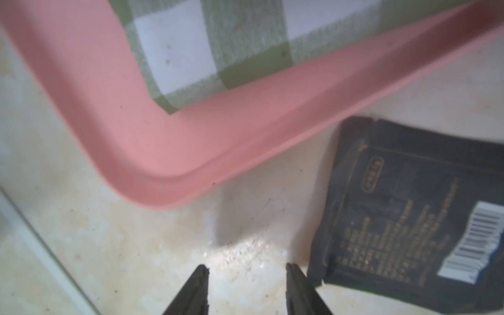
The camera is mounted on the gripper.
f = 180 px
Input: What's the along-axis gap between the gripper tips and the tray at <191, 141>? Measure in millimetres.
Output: 18 millimetres
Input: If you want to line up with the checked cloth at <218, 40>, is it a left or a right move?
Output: left
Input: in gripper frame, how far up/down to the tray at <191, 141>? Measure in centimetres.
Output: up: 6.1 centimetres
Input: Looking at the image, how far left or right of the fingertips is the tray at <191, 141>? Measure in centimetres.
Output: left: 2.8 centimetres
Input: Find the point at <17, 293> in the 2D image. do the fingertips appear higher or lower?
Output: higher
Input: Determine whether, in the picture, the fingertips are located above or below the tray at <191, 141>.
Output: below
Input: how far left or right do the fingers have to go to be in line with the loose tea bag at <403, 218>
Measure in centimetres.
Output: right: 6.6 centimetres
